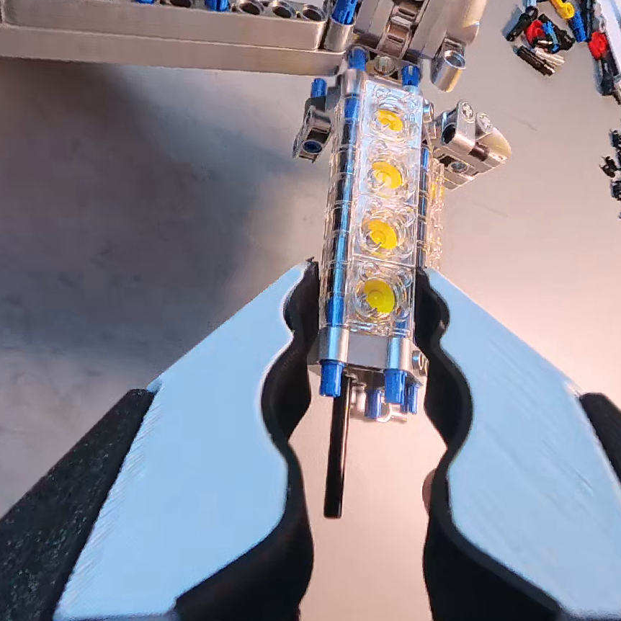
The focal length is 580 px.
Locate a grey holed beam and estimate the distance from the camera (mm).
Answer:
(146, 18), 145 mm

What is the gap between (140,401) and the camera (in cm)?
9.6

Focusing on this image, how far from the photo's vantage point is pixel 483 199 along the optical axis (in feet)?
0.870

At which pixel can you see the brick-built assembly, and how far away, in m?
(374, 212), 0.144 m

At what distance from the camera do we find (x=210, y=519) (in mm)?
74

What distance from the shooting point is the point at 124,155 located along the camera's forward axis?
189 mm

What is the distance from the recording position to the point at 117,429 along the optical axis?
9.0 cm

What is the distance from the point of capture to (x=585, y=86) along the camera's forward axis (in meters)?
0.318

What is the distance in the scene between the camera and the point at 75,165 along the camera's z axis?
18.2 cm
